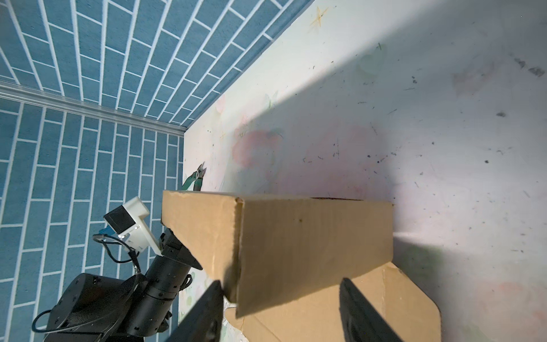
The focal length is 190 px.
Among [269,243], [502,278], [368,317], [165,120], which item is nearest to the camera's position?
[368,317]

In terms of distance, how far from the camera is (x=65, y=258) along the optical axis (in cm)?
56.0

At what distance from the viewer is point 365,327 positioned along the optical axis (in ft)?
0.220

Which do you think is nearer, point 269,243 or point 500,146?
point 269,243

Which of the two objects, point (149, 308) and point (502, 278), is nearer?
point (502, 278)

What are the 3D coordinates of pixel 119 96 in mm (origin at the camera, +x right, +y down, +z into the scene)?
(-496, -242, 604)

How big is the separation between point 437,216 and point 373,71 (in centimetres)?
17.2

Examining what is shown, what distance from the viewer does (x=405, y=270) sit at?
0.653ft

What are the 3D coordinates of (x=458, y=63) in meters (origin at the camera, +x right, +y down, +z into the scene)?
(0.170, -0.102, 0.183)

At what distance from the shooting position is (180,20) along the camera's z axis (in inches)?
14.89

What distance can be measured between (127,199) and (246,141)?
536mm

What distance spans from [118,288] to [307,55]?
0.429m

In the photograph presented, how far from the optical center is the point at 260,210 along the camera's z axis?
84mm

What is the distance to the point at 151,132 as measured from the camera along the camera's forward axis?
758mm

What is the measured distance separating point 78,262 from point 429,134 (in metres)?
0.884

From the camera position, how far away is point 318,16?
1.028 feet

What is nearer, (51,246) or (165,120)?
(51,246)

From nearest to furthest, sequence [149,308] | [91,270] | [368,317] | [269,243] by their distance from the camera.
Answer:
[368,317]
[269,243]
[149,308]
[91,270]

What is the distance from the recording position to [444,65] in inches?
7.48

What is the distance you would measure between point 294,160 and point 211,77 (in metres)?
0.387

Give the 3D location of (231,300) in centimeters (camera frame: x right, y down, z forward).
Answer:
(-1.9, 4.6, 7.8)

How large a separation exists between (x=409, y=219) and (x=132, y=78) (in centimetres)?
68.9

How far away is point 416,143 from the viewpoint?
0.661 ft
